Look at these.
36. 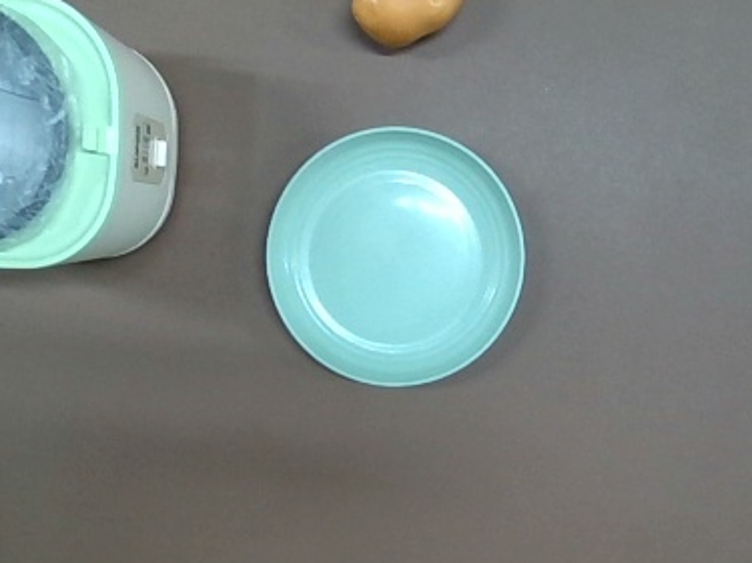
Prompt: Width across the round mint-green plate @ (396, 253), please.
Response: about 20.1 centimeters

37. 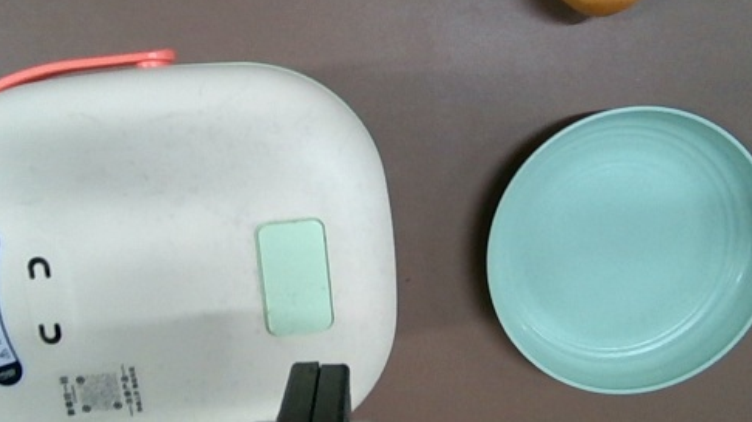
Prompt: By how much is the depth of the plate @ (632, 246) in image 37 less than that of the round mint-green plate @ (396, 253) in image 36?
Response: 19.7 centimeters

